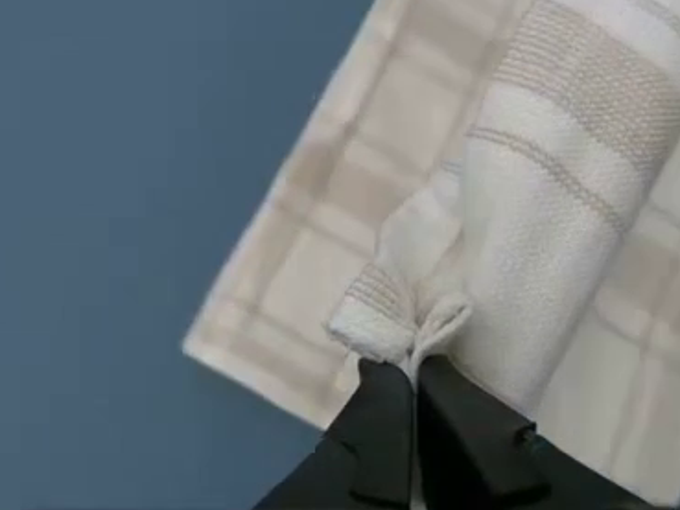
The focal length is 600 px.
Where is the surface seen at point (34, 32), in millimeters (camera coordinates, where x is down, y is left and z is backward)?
(-91, 125, -249)

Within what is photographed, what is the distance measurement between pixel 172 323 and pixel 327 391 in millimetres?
63

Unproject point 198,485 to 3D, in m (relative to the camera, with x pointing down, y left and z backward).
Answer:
(0.081, 0.050, -0.206)

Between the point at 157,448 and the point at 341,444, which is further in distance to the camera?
the point at 157,448

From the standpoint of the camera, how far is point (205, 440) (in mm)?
210

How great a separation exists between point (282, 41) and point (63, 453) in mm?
181

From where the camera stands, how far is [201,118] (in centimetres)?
24.4

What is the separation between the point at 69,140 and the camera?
0.240m

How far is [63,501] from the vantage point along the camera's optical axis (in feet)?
0.668

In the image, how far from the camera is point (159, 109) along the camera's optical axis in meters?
0.246

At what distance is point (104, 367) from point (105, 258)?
1.63 inches

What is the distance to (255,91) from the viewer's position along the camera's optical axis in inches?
9.72

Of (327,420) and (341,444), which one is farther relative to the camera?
(327,420)

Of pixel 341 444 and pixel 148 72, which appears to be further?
pixel 148 72

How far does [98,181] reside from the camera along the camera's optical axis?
237mm

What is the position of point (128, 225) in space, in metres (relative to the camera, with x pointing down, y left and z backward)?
(-0.011, 0.082, -0.233)

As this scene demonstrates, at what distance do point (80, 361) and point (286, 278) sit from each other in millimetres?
81

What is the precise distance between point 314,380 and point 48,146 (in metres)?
0.140

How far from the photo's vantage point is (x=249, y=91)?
24.7cm

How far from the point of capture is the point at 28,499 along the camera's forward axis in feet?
0.667

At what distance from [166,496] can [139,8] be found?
195 mm
